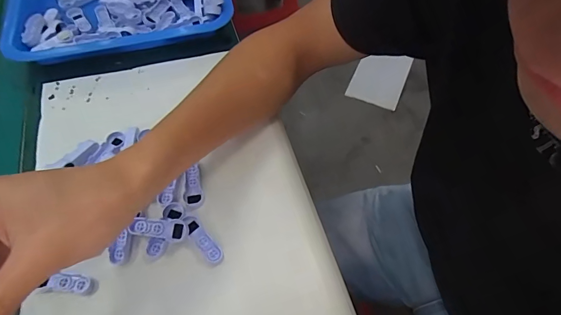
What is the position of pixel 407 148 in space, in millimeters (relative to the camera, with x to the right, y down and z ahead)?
(414, -29, 1154)

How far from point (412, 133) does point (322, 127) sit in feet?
0.973

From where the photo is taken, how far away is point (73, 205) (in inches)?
7.59

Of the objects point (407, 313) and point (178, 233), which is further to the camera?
point (407, 313)

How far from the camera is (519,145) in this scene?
9.75 inches

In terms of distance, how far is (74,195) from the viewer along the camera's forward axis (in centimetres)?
19.7

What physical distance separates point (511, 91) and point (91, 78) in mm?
412

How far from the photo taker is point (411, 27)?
287 millimetres

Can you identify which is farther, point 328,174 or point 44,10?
point 328,174

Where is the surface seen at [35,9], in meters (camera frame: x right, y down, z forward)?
(-0.301, -0.182, 0.435)

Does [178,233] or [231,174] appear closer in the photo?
[178,233]

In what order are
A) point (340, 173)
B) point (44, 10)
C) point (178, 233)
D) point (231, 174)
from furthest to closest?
point (340, 173)
point (44, 10)
point (231, 174)
point (178, 233)

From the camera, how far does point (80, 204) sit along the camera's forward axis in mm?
195

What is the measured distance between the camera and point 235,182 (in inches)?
13.59

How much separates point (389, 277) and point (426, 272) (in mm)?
50

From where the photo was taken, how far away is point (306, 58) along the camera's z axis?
35.3 cm

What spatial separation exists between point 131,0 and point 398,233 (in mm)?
468

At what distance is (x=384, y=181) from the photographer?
1.139m

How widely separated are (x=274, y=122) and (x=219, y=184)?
0.093 metres

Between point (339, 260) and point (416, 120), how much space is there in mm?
811

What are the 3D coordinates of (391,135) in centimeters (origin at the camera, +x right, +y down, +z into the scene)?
(36.8, -7.2, 117.8)

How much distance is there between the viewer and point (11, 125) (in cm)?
40.7

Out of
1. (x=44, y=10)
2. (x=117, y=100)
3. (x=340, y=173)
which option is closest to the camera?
(x=117, y=100)
